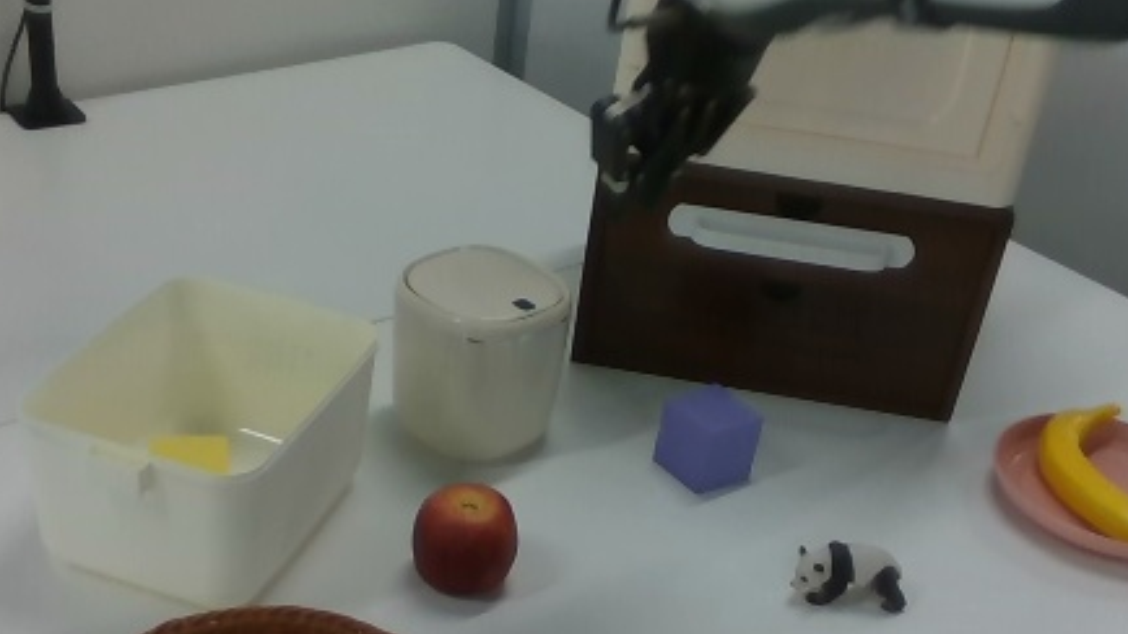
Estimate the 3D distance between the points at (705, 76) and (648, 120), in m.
0.053
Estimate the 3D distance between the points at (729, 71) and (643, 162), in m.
0.096
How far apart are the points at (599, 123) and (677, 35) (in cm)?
7.5
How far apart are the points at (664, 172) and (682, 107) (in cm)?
7.7
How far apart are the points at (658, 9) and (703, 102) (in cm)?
7.6
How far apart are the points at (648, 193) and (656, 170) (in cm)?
2.0
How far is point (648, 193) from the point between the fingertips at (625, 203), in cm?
1.8
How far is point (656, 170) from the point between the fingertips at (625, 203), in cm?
3.3
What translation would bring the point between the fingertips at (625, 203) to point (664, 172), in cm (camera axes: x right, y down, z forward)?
2.5, -1.8, -2.0
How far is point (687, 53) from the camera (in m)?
0.973
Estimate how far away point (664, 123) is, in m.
1.025
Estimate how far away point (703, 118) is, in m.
1.037
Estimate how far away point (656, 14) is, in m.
0.988
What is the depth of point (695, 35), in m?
0.962
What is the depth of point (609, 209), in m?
1.084
